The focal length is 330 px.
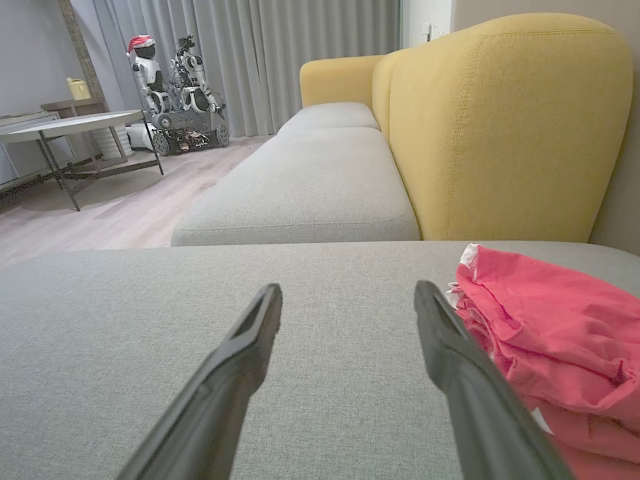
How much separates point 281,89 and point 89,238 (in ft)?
8.754

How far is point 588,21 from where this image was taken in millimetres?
479

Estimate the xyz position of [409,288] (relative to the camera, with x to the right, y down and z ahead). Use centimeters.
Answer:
(10.5, 5.7, 37.7)

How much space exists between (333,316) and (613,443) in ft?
0.791

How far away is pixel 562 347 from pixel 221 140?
3.548 m

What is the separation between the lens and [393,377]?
268mm

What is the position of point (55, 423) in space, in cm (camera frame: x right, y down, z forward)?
(-22.3, 15.4, 27.1)

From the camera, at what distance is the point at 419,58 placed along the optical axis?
0.894m

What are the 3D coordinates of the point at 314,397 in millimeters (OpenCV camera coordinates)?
(-5, 129, 261)

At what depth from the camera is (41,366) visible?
330 mm

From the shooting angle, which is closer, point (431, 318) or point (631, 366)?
point (431, 318)

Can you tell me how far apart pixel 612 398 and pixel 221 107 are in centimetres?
369.3

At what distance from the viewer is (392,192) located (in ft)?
2.616

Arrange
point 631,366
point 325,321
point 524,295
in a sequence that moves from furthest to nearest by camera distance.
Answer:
point 325,321 → point 524,295 → point 631,366

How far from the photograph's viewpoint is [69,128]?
6.245ft

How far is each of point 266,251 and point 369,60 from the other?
2.636m

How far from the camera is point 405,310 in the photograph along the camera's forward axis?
0.340 meters

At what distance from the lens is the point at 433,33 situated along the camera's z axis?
1.941 meters

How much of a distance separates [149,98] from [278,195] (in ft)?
10.920

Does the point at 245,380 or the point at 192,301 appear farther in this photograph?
the point at 192,301

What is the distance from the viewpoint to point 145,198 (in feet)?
6.924

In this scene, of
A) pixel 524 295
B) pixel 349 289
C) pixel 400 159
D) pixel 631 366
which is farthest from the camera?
pixel 400 159
